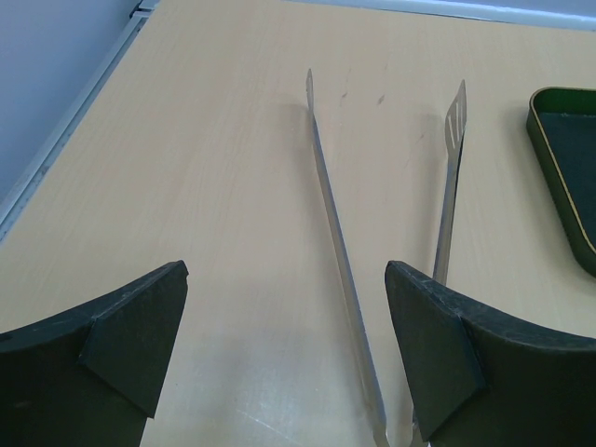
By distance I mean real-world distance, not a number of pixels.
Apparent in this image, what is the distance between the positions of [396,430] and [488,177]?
19.9cm

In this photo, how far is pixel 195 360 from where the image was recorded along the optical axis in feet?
0.683

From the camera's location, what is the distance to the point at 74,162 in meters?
0.287

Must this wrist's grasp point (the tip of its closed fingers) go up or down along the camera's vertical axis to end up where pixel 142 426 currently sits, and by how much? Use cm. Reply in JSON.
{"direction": "down", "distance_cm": 4.4}

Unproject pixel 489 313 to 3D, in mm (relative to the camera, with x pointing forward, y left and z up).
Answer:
(90, -47, -21)

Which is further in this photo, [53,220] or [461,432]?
[53,220]

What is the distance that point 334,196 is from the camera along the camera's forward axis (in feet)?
0.894

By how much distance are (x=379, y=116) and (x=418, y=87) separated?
2.34 inches

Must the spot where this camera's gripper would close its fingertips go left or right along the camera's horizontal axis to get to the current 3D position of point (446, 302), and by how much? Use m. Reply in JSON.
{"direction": "right", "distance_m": 0.045}

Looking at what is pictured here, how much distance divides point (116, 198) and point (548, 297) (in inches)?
12.01

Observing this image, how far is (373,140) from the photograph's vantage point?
30.4 centimetres

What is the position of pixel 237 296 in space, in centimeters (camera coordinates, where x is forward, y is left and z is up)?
(22.9, 4.0, -4.3)

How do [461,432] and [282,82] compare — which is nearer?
[461,432]

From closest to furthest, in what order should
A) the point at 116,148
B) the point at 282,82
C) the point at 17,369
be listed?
1. the point at 17,369
2. the point at 116,148
3. the point at 282,82

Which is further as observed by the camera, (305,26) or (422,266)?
(305,26)

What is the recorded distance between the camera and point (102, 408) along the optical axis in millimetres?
88

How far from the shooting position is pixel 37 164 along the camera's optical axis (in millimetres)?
308

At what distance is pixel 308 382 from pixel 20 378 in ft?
0.529

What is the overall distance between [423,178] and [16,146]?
343 mm

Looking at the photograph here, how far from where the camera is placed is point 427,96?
0.334 meters

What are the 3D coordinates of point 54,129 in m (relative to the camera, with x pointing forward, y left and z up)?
(0.332, 0.227, 0.091)

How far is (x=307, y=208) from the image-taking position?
266mm

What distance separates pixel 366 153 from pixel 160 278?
0.702ft

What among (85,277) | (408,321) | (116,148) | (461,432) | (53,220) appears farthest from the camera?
(116,148)

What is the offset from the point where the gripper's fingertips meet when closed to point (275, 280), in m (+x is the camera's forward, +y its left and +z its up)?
(0.086, 0.011, -0.017)

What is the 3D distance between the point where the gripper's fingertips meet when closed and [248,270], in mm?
95

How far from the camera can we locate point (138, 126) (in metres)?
0.310
